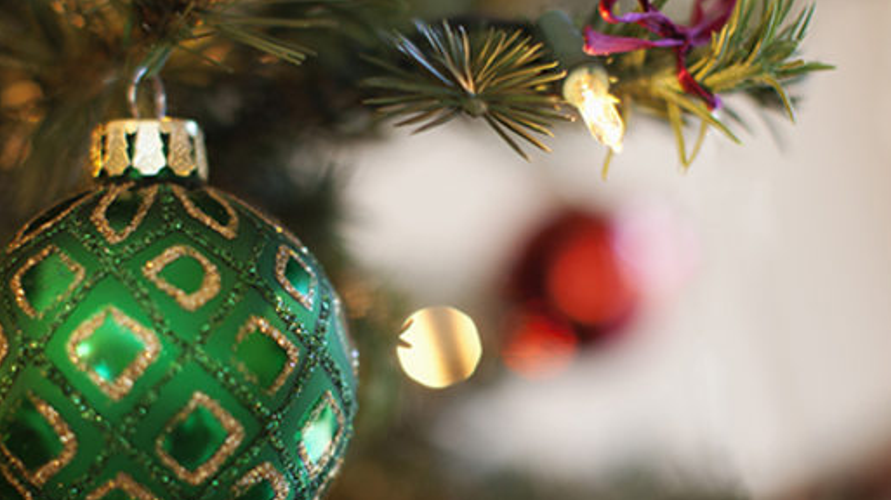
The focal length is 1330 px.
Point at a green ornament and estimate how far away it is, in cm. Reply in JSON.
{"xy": [153, 372], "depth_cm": 21.6}
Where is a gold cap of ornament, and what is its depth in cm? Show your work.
Location: (148, 143)
Edges: (92, 139), (205, 144)
Apparent size = √((205 - 92)² + (144 - 139)²) = 113 px
Real size ≈ 2.0 cm
Depth = focal length × real size / apparent size = 1330 × 2.0 / 113 = 23.5 cm
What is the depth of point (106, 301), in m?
0.22
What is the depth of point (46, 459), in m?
0.22
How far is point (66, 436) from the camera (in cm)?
21.7
